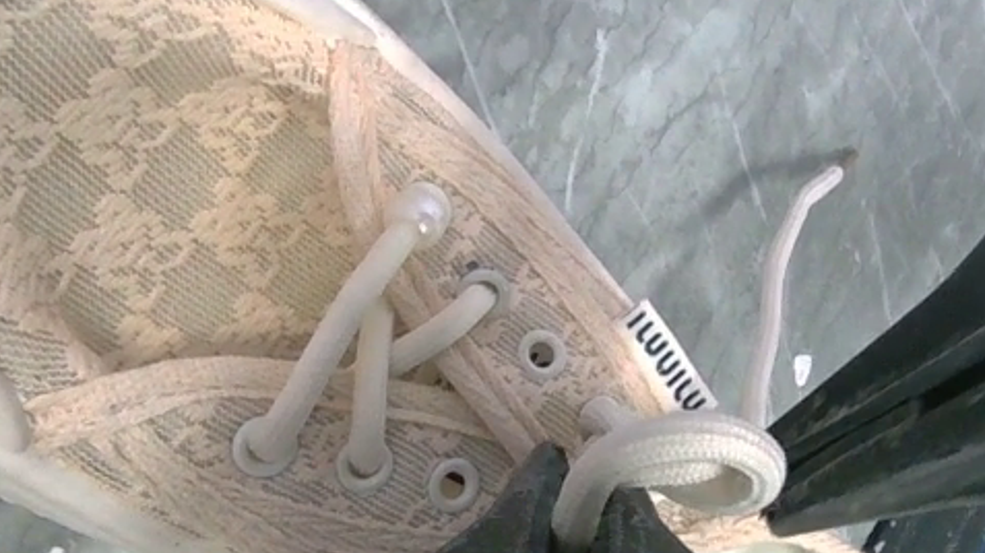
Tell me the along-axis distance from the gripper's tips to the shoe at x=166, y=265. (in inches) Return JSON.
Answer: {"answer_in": 0.5}
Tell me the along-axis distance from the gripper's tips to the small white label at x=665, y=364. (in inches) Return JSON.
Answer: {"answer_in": 0.8}
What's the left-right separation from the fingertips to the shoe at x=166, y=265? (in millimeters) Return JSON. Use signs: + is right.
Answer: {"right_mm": -63}
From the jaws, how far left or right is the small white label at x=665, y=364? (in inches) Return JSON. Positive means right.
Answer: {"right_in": 0.5}
